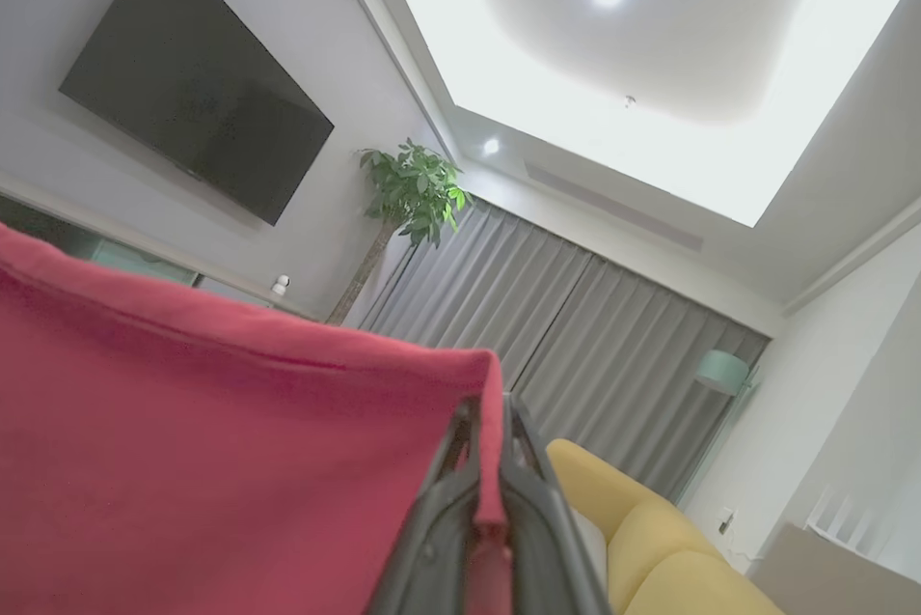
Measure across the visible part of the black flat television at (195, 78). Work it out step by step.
Actual size ≈ 120.6 cm
Edge pixels: (101, 18), (317, 156)
Apparent size = √((317 - 101)² + (156 - 18)²) = 256 px
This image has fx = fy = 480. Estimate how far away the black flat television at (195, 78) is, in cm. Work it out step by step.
Distance from the camera = focal length · actual size / apparent size = 480 · 120.6 / 256 = 226.1 cm
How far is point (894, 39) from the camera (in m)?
1.50
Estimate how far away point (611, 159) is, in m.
3.15
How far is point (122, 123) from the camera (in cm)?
191.5
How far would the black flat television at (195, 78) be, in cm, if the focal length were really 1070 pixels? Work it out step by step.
Distance from the camera = focal length · actual size / apparent size = 1070 · 120.6 / 256 = 504.1 cm
